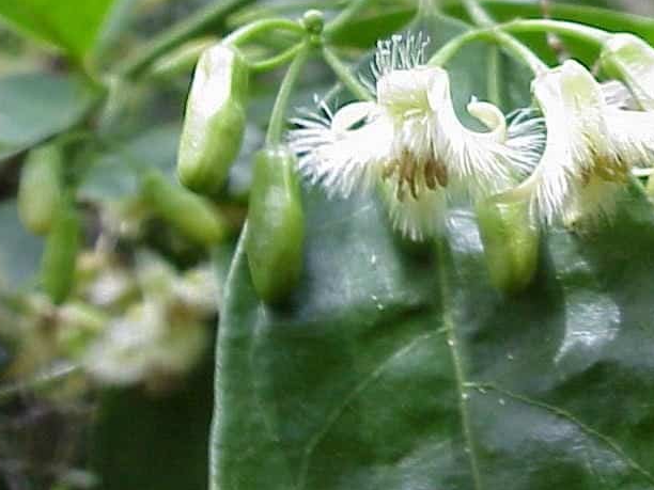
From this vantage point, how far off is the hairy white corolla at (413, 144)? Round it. Roughly 5 inches.
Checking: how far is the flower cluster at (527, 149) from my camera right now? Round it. 5 inches or so.
